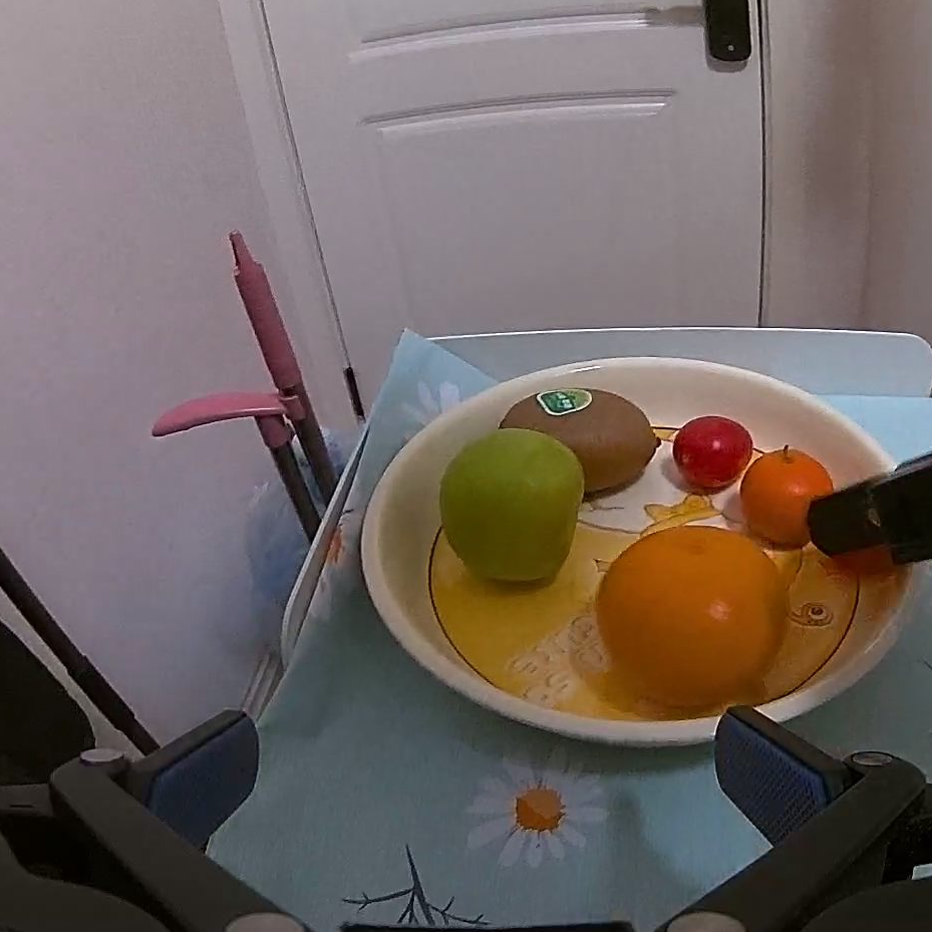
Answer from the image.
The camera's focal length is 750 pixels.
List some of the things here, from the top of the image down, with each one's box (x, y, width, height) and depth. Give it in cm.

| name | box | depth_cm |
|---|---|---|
| pink handle | [230, 231, 72, 160] | 45.3 |
| white bowl | [361, 358, 555, 387] | 27.7 |
| brown kiwi | [501, 388, 157, 106] | 28.9 |
| pink handle | [151, 392, 140, 57] | 50.7 |
| small red fruit | [672, 415, 81, 78] | 28.8 |
| green apple | [439, 428, 145, 154] | 24.7 |
| orange fruit | [739, 445, 95, 103] | 25.8 |
| orange fruit | [596, 526, 191, 189] | 20.2 |

